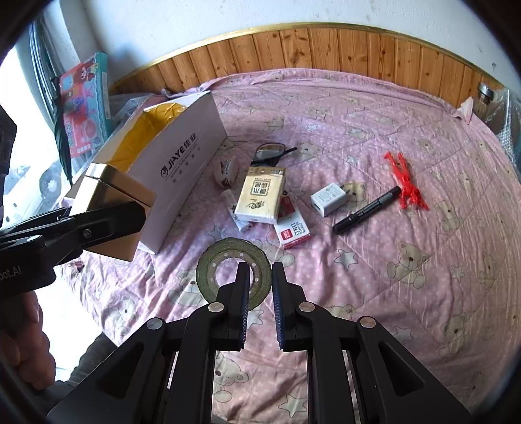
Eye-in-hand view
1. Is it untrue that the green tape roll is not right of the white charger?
no
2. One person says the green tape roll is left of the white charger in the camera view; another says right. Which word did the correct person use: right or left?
left
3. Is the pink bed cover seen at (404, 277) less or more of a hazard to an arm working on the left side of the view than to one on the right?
less
